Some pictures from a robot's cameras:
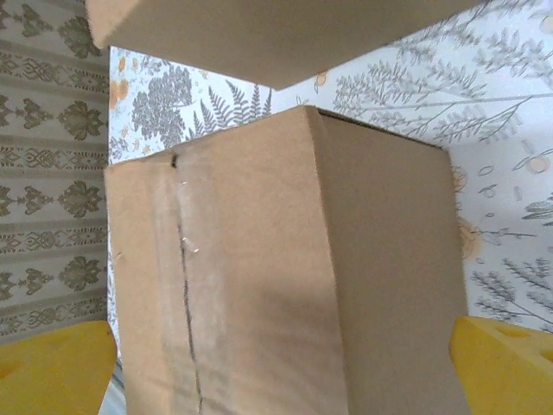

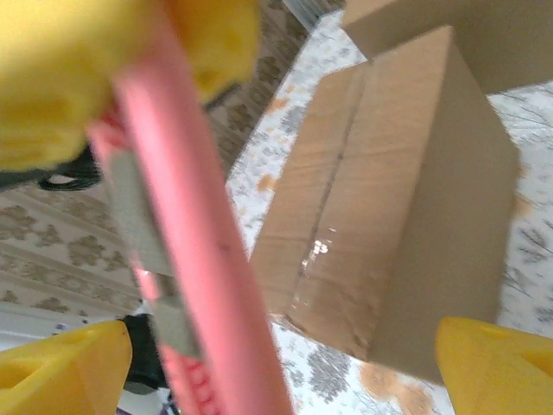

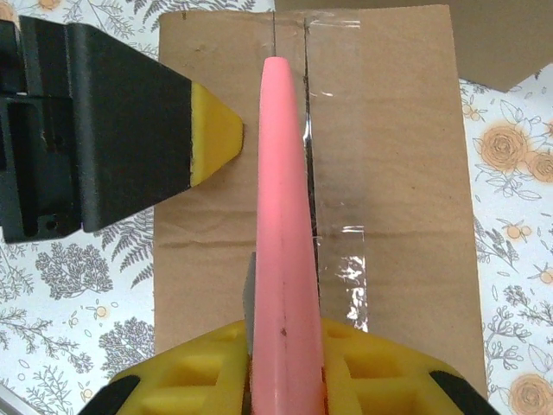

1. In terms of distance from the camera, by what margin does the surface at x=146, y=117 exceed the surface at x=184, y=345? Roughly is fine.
Roughly 3 cm
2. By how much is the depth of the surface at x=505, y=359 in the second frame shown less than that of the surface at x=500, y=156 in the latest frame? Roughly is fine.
24 cm
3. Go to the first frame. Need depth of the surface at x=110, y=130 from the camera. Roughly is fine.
Roughly 56 cm
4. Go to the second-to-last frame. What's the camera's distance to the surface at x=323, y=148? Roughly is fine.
Roughly 28 cm
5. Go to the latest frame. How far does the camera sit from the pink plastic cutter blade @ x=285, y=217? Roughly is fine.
Roughly 7 cm
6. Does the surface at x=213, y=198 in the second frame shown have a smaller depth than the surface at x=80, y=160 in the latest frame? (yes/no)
Yes
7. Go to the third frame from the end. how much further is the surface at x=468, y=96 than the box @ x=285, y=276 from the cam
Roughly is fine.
Roughly 11 cm
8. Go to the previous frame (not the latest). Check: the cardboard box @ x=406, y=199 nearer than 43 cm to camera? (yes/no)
Yes
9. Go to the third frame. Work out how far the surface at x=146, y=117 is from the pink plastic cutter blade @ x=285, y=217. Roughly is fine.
Roughly 6 cm
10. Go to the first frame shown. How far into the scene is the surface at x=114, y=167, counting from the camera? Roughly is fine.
Roughly 17 cm
